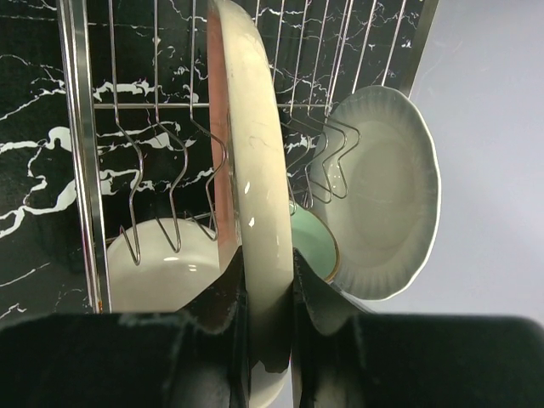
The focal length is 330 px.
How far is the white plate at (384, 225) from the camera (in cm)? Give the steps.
Physical span ≈ 19.1 cm
Opposite edges: (359, 297), (399, 93)
Apparent span = √((399 - 359)² + (297 - 93)²) = 208 px
Depth = focal length · physical span / apparent span = 330 · 19.1 / 208 = 30.3 cm
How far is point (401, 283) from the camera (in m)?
0.277
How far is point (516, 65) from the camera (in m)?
0.452
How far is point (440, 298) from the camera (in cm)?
63.2
